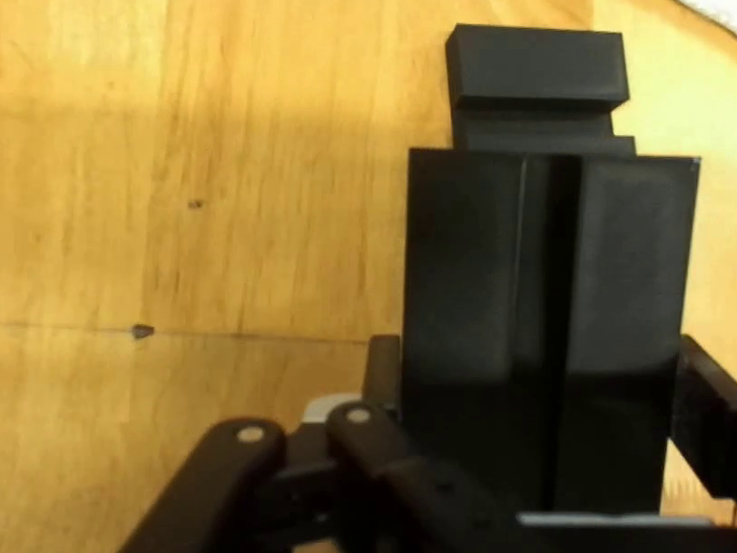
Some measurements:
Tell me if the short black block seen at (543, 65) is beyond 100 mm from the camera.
yes

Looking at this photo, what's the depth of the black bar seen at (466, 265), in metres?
0.141

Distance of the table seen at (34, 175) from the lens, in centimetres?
20.7

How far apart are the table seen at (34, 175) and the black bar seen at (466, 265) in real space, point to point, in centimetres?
14.1

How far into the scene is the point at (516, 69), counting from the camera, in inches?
8.9

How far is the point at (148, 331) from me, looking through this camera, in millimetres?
208

